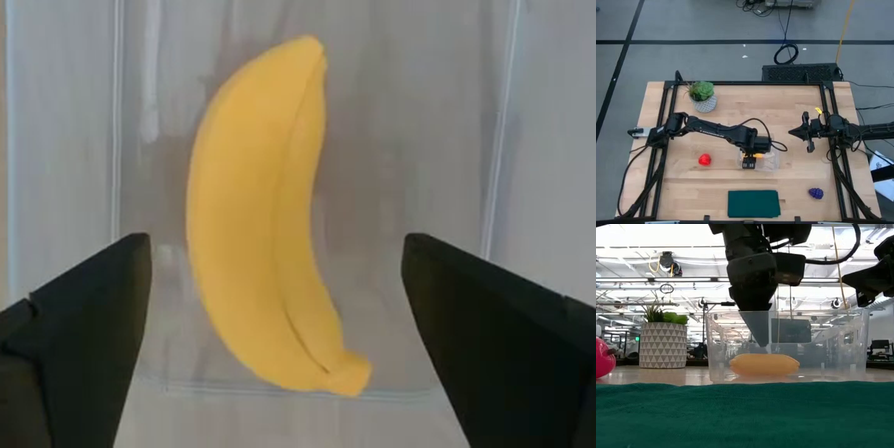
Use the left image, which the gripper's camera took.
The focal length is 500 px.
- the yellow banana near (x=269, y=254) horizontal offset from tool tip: left: 0.2 centimeters
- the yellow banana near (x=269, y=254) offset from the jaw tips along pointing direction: 0.6 centimeters
